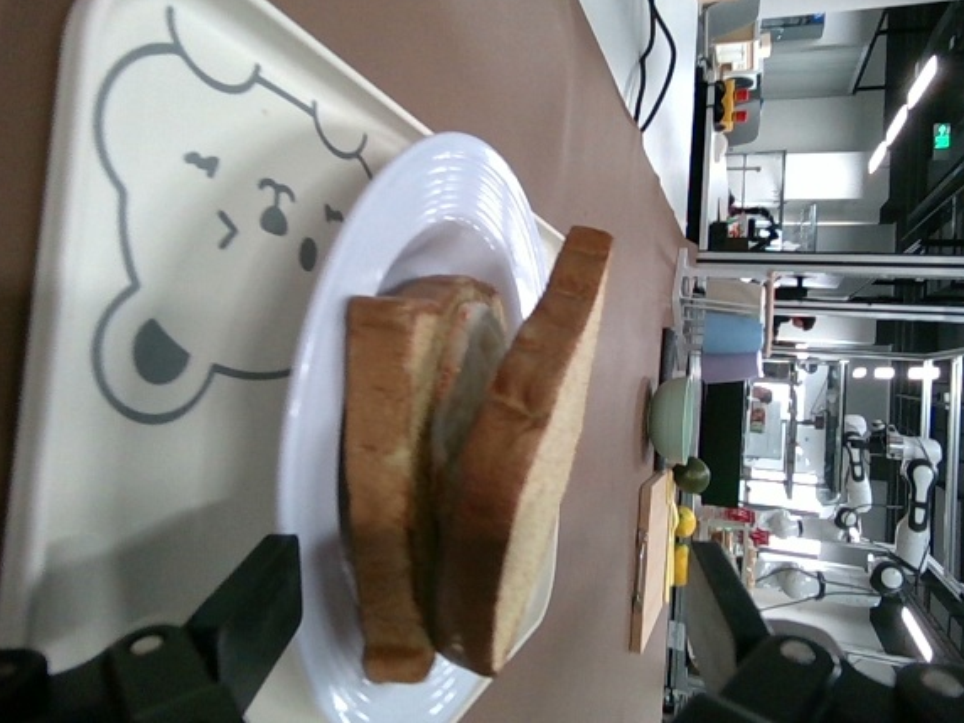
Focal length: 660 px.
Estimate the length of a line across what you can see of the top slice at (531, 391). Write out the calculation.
Actual size: about 14.6 cm
Opposite edges: (459, 660), (576, 226)
Apparent size = sqrt((576 - 459)^2 + (660 - 226)^2) = 449 px
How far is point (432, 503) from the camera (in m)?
0.184
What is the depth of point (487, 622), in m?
0.173
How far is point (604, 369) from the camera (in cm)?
66.0
